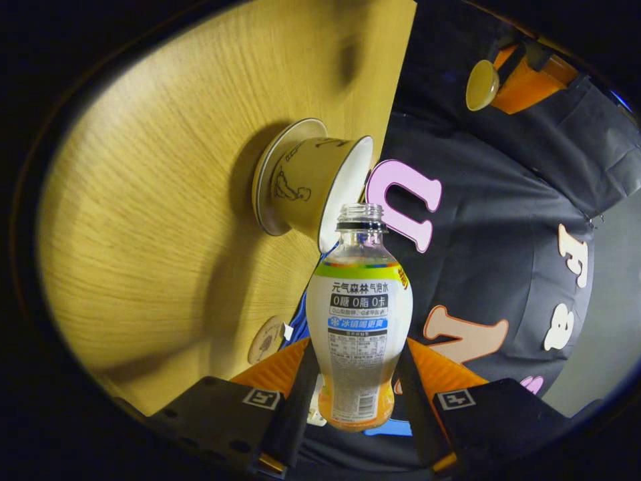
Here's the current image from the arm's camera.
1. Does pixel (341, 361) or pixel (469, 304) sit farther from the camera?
Pixel (469, 304).
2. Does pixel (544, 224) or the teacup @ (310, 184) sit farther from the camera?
Pixel (544, 224).
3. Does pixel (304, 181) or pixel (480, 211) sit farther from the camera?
Pixel (480, 211).
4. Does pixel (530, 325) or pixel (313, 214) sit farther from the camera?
Pixel (530, 325).
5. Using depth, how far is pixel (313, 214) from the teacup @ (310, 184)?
1.5 centimeters.
